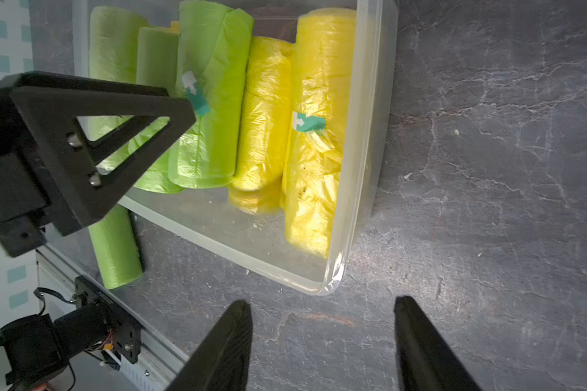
Query: Interpolating halfway from the yellow roll at (x=324, y=44) toward the green roll at (x=215, y=28), is the new point to the left or right of where you started?
Result: left
Query: From the camera's view, which of right or left makes the statement 'the yellow roll at (x=324, y=44) lies to the ___ of the green roll at (x=215, y=28)' untrue?
Result: left
